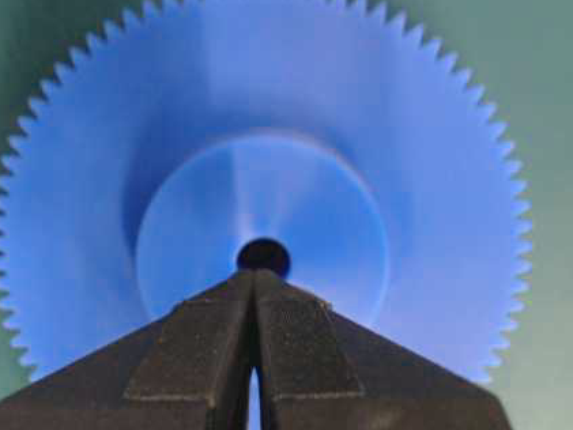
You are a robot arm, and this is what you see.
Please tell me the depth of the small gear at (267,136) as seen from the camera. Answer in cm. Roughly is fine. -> Roughly 19 centimetres
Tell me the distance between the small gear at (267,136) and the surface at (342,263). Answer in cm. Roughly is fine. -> Roughly 3 centimetres
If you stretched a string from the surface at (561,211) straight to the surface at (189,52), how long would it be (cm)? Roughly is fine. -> Roughly 10 centimetres
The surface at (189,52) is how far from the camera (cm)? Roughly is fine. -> Roughly 20 centimetres
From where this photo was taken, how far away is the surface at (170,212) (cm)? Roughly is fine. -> Roughly 19 centimetres
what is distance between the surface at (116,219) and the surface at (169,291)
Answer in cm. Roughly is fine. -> Roughly 2 centimetres
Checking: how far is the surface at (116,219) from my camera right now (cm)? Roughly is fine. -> Roughly 20 centimetres
